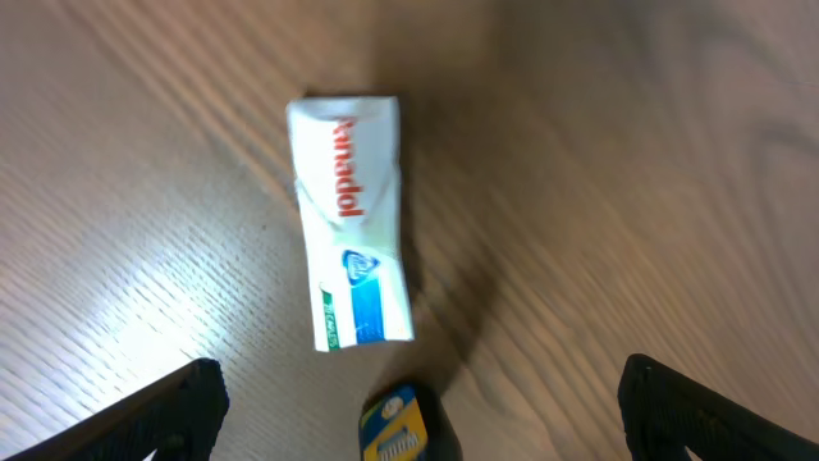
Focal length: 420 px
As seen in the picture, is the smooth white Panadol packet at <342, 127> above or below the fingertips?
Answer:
above
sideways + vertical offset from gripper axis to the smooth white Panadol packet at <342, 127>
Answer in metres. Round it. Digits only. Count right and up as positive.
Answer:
(-0.03, 0.03)
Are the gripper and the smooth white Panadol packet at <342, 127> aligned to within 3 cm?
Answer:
no
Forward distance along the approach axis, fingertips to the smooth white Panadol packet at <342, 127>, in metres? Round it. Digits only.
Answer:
0.12
